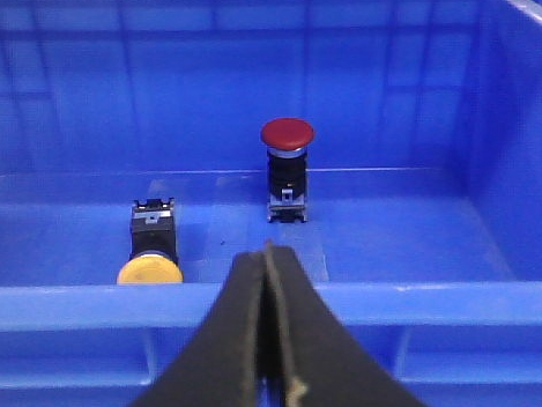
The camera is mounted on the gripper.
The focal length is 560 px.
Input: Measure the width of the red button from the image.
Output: 3.5cm
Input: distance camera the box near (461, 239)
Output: 39.4cm
